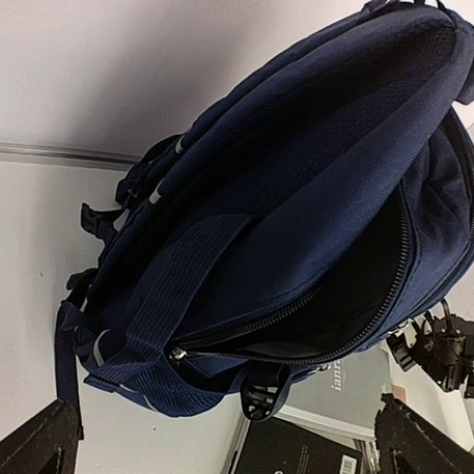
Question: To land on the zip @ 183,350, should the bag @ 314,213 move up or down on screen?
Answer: down

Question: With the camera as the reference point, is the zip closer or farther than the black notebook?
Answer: closer

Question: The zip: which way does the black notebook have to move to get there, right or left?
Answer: left

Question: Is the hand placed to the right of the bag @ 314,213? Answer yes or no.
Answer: no

